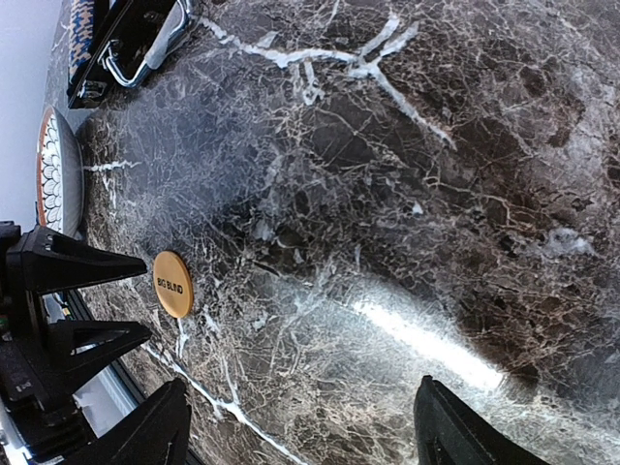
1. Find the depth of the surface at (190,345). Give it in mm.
About 225 millimeters.
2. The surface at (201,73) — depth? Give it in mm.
It's about 178 millimeters away.
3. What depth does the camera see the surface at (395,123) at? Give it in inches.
Depth: 4.6 inches.
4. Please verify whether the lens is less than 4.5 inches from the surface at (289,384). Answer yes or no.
no
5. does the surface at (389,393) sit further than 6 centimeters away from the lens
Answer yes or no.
yes
